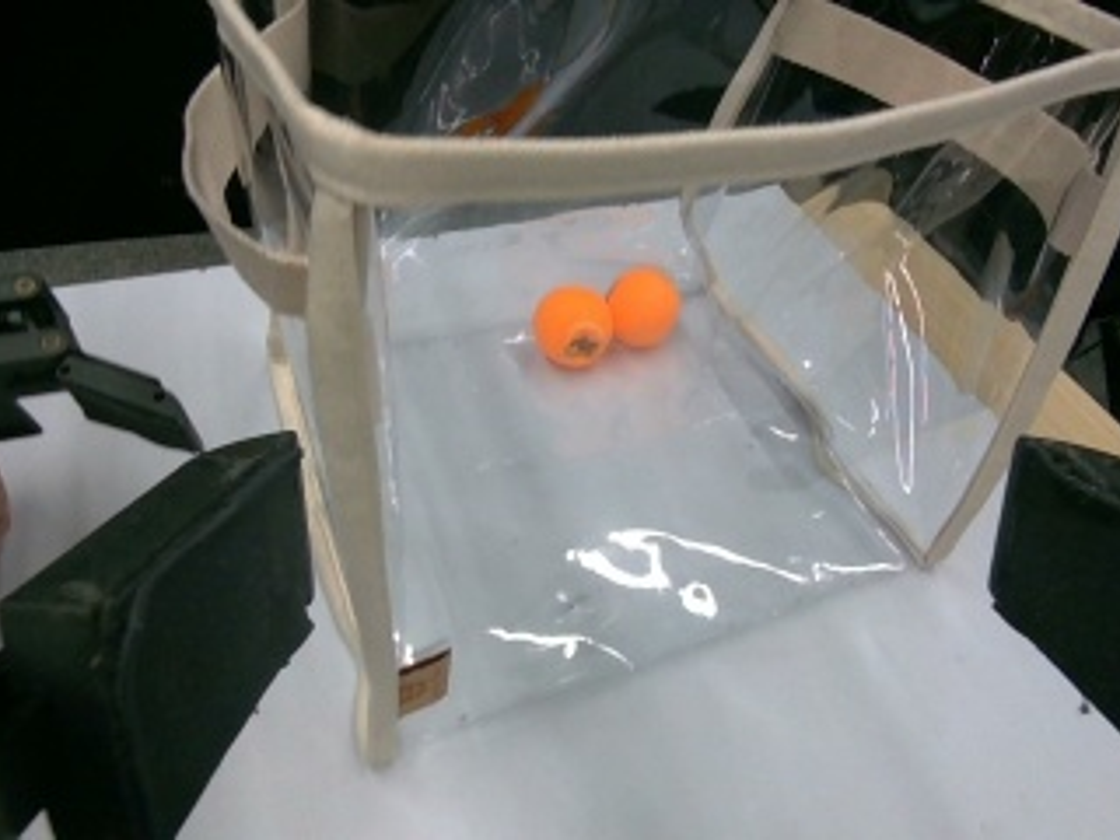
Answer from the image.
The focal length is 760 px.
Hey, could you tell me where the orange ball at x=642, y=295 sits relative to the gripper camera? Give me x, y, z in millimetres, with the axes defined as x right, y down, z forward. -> (29, -63, 381)
